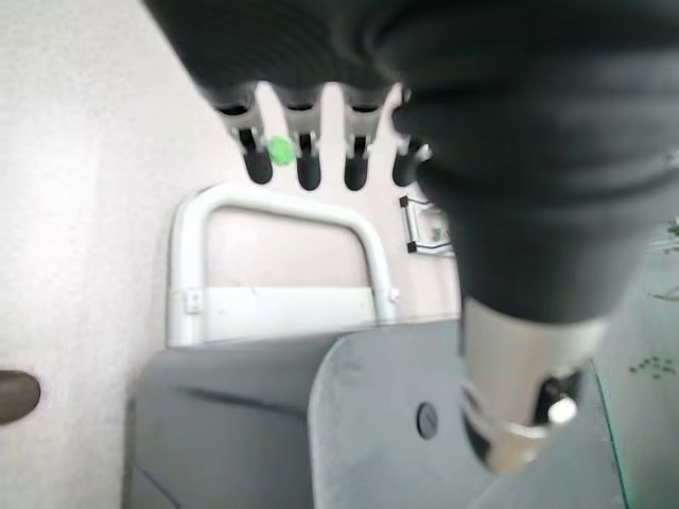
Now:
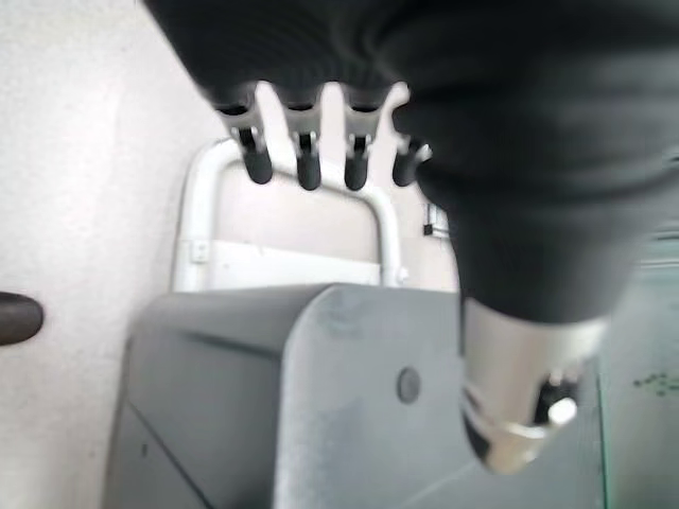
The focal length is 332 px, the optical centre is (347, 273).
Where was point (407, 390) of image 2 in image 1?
[426, 425]
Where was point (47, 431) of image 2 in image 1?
out of view
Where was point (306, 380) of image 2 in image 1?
[331, 435]
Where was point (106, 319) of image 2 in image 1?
[104, 383]
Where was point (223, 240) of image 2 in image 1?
[215, 286]
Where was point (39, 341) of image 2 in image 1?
[38, 416]
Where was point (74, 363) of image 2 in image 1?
[76, 434]
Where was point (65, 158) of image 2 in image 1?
[48, 226]
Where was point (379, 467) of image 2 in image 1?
[410, 508]
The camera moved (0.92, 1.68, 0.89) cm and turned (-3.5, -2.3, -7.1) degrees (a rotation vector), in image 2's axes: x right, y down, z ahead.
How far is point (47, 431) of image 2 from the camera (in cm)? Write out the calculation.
In image 1: out of view, so can't triangulate
Depth ≈ 41.6 cm
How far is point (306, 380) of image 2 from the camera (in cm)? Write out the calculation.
In image 1: (331, 435)
Lens distortion: small
Without the rotation = (331, 435) rotated by (3.5, 2.3, 7.1) degrees = (326, 408)
Shift in y = 408 - 380 = 28 px
Pixels from centre = 408 - 273 = 135 px
Depth = (focal length · move down - pixels from centre · move ahead) / shift = (332 · 1.68 - 135 · 0.89) / 28 = (557.76 - 120.15) / 28 = 437.61 / 28 = 15.6 cm
